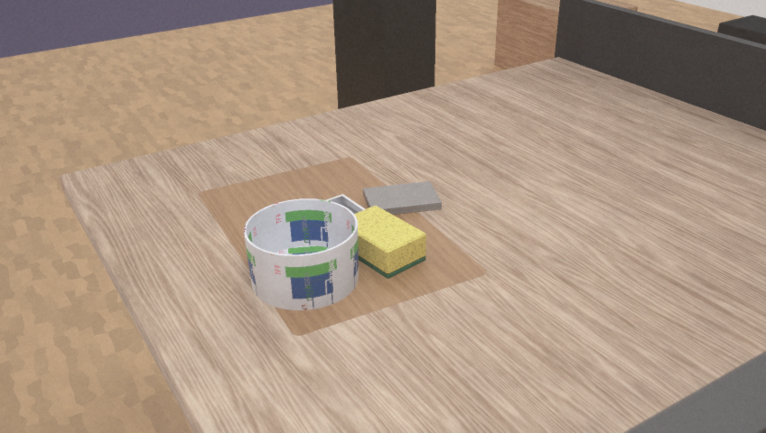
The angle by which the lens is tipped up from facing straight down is 60 deg.
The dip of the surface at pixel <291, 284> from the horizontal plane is 89 deg.
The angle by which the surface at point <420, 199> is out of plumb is 89 deg.
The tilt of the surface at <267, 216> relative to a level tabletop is 89 deg.
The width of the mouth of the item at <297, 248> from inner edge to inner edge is 4.7 inches.
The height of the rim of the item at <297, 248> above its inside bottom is 2.5 inches.
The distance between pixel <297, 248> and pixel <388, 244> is 4.8 inches.
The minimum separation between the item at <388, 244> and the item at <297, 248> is 0.3 inches.
